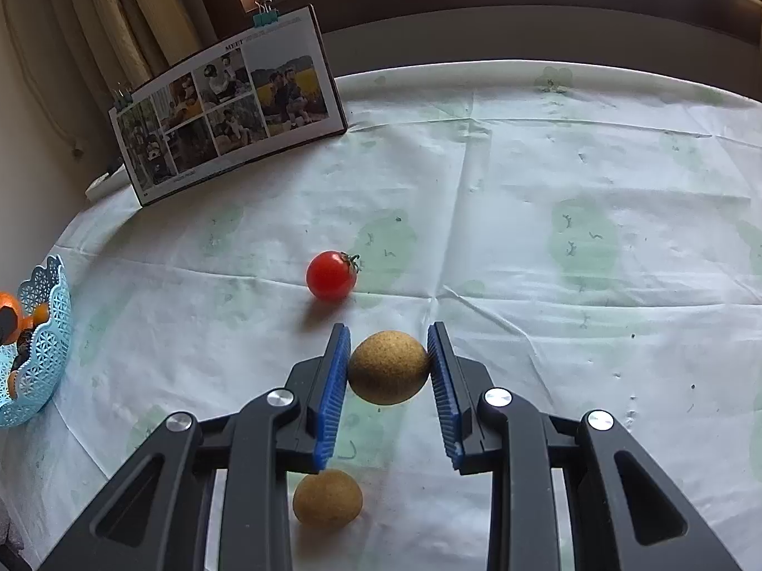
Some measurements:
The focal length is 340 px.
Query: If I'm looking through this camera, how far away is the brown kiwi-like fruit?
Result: 10.8cm.
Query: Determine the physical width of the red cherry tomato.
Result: 2.8cm.
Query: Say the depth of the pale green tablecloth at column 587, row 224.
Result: 18.0cm.
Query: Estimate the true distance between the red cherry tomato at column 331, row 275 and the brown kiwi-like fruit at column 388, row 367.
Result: 8.0cm.
